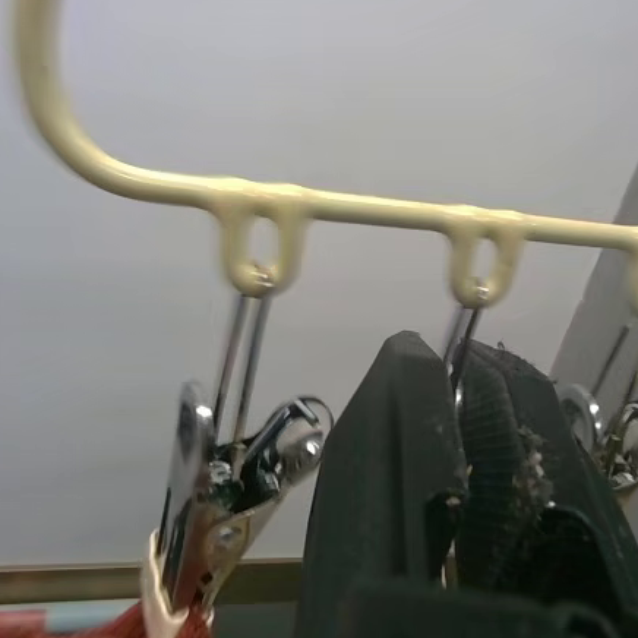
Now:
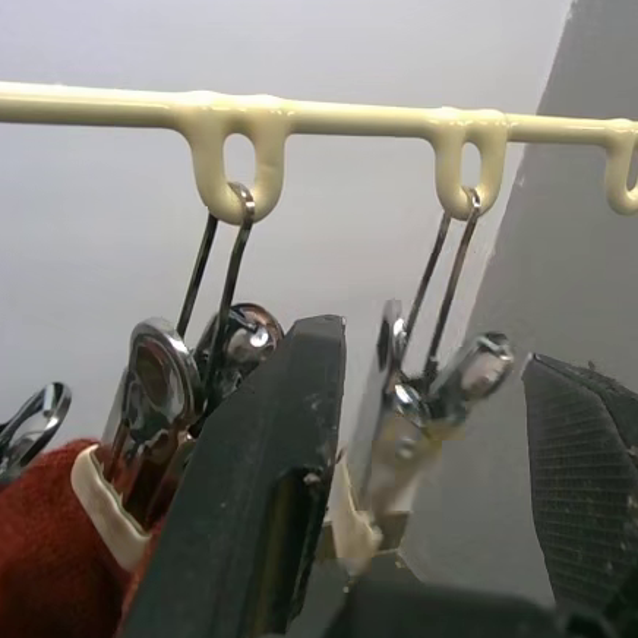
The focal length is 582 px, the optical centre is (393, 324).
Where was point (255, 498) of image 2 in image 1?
on the gripper
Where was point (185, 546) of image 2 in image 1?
on the gripper
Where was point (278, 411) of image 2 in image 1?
on the gripper
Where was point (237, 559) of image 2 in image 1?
on the gripper
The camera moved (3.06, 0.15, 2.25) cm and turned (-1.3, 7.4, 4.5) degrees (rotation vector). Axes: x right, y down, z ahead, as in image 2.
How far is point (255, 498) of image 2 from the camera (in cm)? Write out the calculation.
In image 1: it moves with the camera, so can't triangulate
Depth by eye ≈ 6.1 cm
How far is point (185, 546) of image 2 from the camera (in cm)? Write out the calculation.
In image 1: it moves with the camera, so can't triangulate
Depth by eye ≈ 5.7 cm
